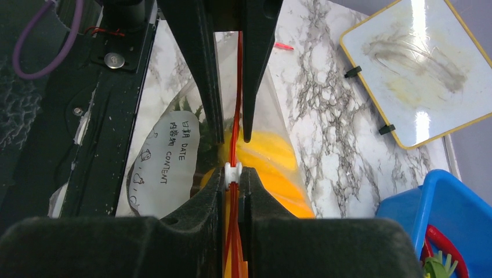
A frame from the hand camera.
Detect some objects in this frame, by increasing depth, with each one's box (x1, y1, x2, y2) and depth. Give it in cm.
1. blue plastic bin: [377, 170, 492, 278], 43.8 cm
2. red chili pepper: [421, 237, 434, 262], 47.0 cm
3. red chili pepper: [426, 225, 469, 278], 47.8 cm
4. whiteboard with yellow frame: [341, 0, 492, 148], 51.2 cm
5. black binder clip: [379, 125, 396, 135], 53.2 cm
6. black binder clip: [344, 66, 361, 78], 55.2 cm

